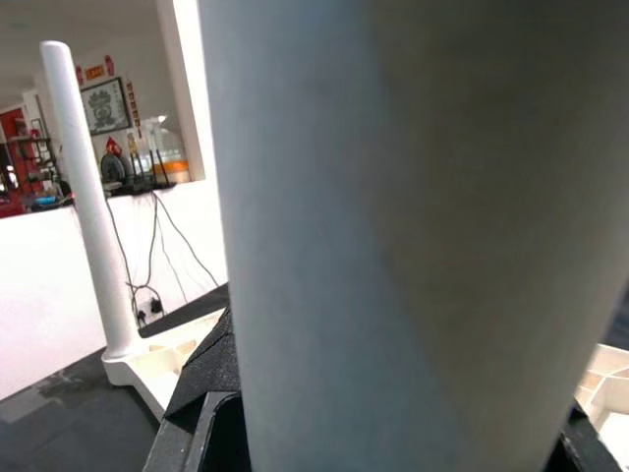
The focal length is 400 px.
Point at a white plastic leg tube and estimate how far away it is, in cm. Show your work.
Pixel: (108, 274)
Edge pixels: (58, 43), (122, 355)
Apparent size = sqrt((122 - 58)**2 + (355 - 43)**2) = 318 px
Physical size ~ 35.9 cm
Distance = focal length * physical size / apparent size = 400 * 35.9 / 318 = 45.2 cm
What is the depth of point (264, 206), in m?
0.050
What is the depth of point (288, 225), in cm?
4.9
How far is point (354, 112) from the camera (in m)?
0.043
